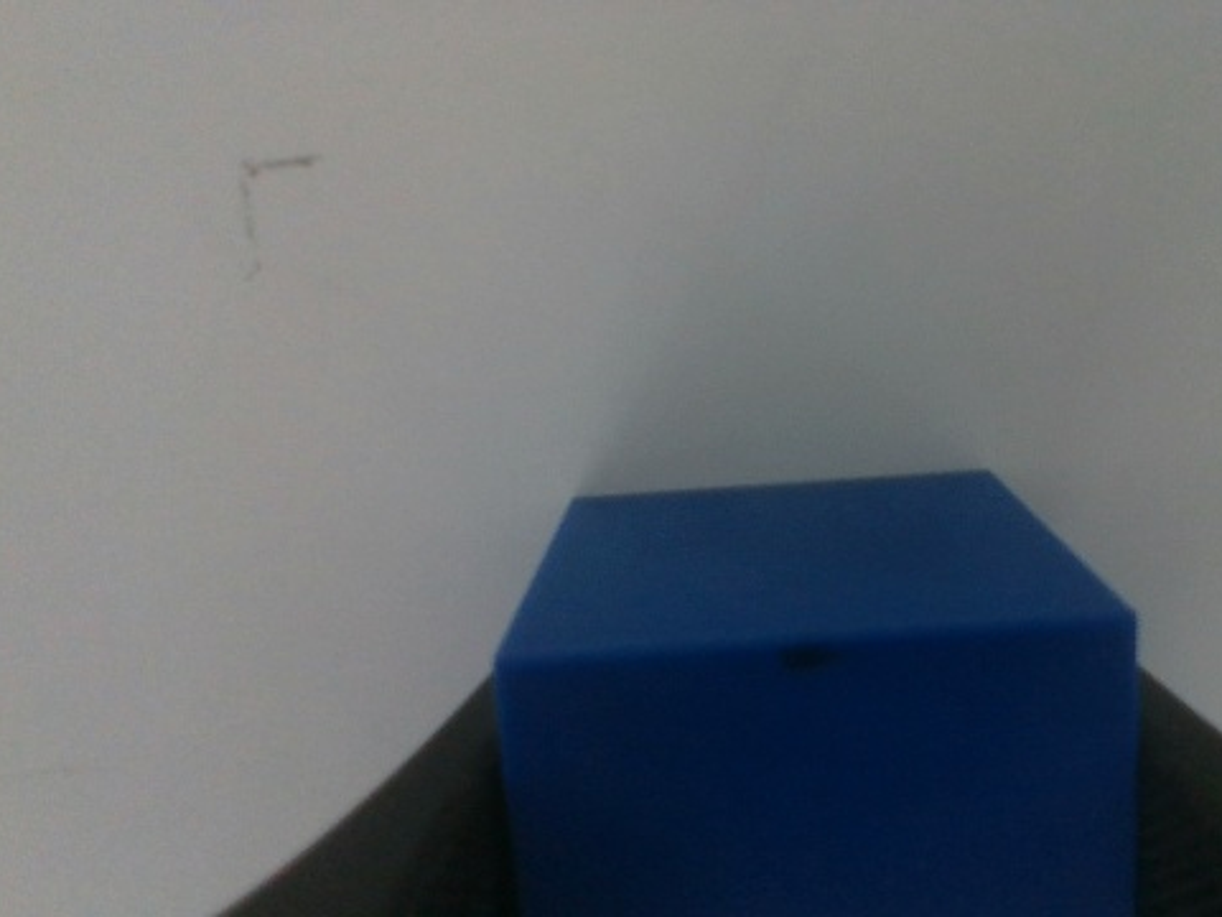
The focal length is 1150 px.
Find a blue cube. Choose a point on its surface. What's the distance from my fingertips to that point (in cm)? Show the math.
Where the fingertips would meet: pixel (823, 758), depth ≈ 11.9 cm
Blue cube: pixel (818, 663), depth ≈ 9.4 cm
Ahead = object depth - fingertip depth = 9.4 - 11.9 = -2.5 cm
Right of the fingertips ≈ -0.1 cm
Down from the fingertips ≈ -1.4 cm
Straight-line distance = √(ahead² + right² + down²) = √((-2.5)² + (-0.1)² + (-1.4)²) = 2.9 cm
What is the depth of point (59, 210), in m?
0.124
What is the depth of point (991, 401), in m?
0.139
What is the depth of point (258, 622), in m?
0.133
